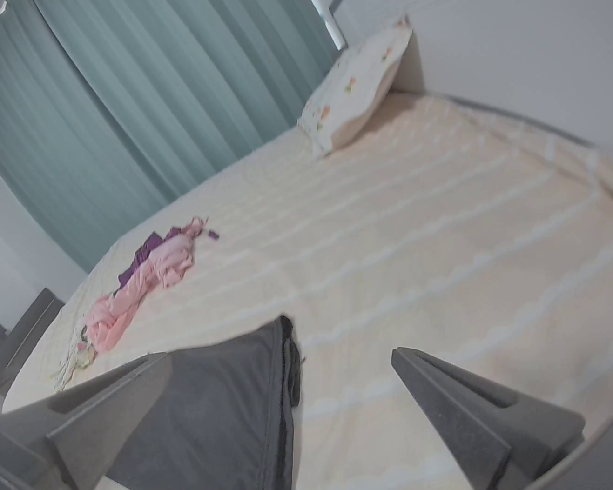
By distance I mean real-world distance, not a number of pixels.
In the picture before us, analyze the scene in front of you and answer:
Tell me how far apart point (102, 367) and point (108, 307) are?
0.15 m

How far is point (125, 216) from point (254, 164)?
153.0cm

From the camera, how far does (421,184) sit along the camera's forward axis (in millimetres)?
376

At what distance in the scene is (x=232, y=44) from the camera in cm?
115.3

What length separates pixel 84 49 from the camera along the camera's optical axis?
0.93 metres

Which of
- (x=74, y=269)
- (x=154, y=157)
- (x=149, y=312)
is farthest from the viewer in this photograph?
(x=74, y=269)

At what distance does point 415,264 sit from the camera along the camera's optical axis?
27.6 centimetres

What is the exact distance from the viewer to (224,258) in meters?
0.50

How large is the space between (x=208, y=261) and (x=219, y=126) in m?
1.30

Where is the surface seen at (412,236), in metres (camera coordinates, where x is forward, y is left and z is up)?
(0.308, -0.139, 0.011)

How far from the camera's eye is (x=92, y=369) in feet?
1.34

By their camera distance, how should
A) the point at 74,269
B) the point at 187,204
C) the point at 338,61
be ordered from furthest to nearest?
the point at 74,269 → the point at 187,204 → the point at 338,61

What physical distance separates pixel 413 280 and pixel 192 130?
1701mm

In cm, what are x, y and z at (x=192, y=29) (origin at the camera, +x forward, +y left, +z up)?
(105.0, 66.0, 132.8)

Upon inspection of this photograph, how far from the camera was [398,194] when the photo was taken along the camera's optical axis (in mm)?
385

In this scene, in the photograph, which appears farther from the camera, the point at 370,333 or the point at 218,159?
the point at 218,159

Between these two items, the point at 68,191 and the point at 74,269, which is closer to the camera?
the point at 68,191

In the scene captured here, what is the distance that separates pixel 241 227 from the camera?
1.901 ft

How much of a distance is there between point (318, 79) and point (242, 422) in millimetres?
1708

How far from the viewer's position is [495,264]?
0.22 meters

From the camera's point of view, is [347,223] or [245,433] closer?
[245,433]

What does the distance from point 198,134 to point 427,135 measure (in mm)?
1507

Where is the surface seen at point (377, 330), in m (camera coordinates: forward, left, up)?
(0.239, -0.074, -0.087)
